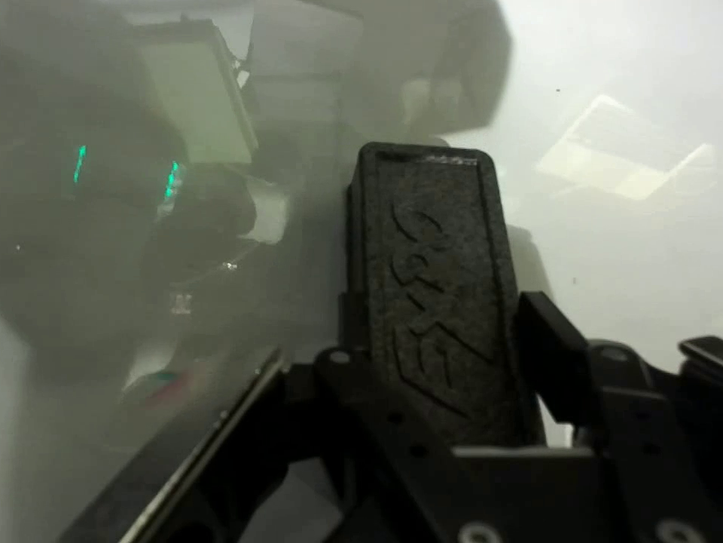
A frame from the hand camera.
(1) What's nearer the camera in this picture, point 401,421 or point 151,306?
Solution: Point 401,421.
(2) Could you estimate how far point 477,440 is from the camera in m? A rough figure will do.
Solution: 0.14 m.
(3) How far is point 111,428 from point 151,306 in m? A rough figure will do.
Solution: 0.04 m.
